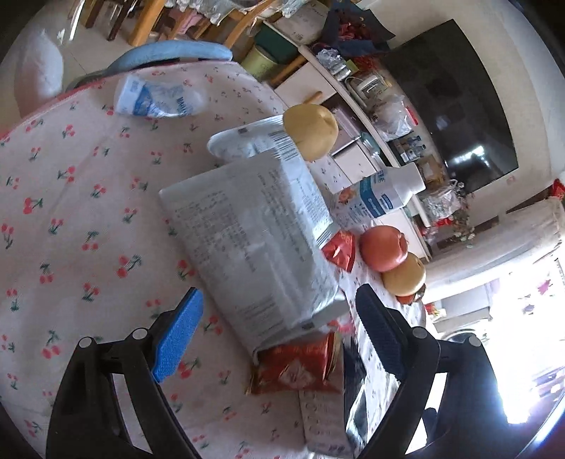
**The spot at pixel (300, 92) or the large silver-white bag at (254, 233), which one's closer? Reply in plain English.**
Measured from the camera, the closer of the large silver-white bag at (254, 233) and the spot at pixel (300, 92) is the large silver-white bag at (254, 233).

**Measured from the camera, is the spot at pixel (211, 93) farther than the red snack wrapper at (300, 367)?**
Yes.

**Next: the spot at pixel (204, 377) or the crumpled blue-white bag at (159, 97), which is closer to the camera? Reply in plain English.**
In the depth comparison of the spot at pixel (204, 377) and the crumpled blue-white bag at (159, 97), the closer one is the spot at pixel (204, 377).

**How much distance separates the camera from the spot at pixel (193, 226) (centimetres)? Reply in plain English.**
The spot at pixel (193, 226) has a depth from the camera of 13.8 cm.

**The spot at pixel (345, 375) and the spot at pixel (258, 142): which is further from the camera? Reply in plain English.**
Seen from the camera, of the spot at pixel (345, 375) and the spot at pixel (258, 142) the further one is the spot at pixel (258, 142).

